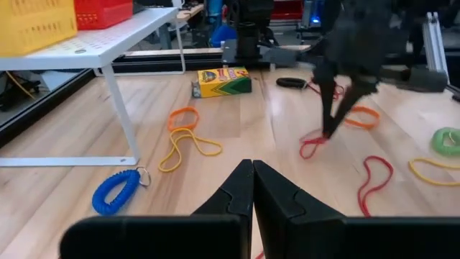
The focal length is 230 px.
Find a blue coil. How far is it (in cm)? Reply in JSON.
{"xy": [128, 175], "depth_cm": 26.1}
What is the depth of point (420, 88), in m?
0.23
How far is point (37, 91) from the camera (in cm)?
232.4
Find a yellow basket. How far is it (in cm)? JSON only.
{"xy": [37, 21], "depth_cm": 22.0}
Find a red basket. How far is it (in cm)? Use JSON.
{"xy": [101, 14], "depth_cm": 29.4}
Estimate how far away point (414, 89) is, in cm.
24.1
